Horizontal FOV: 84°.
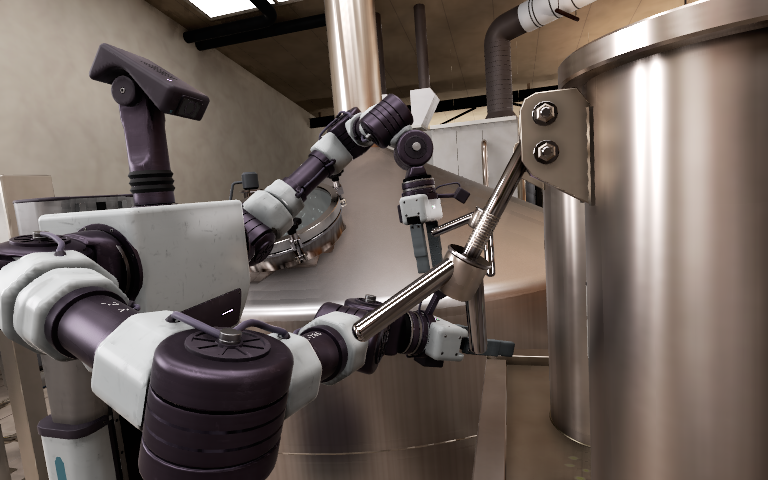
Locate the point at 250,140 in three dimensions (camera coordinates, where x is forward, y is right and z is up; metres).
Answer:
(7.322, -2.269, 1.691)

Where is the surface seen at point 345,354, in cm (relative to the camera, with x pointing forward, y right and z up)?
(44.9, -4.0, -11.9)

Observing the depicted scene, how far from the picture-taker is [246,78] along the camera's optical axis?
7288mm

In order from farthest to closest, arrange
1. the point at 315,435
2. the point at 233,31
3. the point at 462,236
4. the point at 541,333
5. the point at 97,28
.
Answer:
1. the point at 233,31
2. the point at 97,28
3. the point at 462,236
4. the point at 541,333
5. the point at 315,435

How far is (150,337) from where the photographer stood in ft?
1.078

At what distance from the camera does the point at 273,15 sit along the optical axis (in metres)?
5.385

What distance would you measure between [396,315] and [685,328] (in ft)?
0.519

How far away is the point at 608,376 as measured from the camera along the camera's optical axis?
10.22 inches

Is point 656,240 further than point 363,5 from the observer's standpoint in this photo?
No

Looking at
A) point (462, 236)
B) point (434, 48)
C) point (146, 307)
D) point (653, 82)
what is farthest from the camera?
point (434, 48)

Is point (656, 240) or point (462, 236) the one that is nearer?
point (656, 240)

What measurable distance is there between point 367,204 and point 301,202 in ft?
3.190

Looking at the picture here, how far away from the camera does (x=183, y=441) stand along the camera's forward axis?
0.272 meters

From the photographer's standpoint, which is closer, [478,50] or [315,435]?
[315,435]

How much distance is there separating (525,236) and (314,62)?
631.0cm

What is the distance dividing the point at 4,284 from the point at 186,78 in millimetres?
6368

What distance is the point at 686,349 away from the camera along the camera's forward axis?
0.214m

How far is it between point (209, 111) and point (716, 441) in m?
6.997

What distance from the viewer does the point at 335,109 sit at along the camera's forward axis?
2.575 m

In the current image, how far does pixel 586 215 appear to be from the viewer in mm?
277

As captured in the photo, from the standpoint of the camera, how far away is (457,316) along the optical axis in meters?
1.383

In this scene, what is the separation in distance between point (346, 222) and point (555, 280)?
1.267 m

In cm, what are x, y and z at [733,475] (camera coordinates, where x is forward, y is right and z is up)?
(20.8, 16.9, -11.4)
